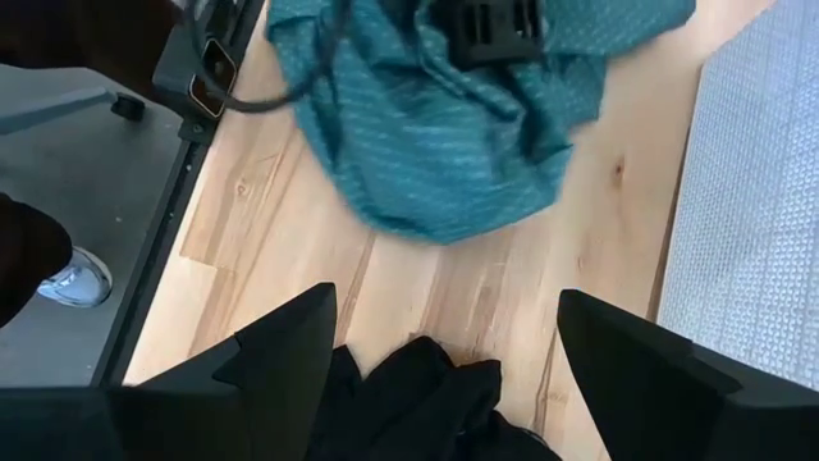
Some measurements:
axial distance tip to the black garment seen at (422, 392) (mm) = 138
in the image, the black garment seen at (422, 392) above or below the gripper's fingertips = below
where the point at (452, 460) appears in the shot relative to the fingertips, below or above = below
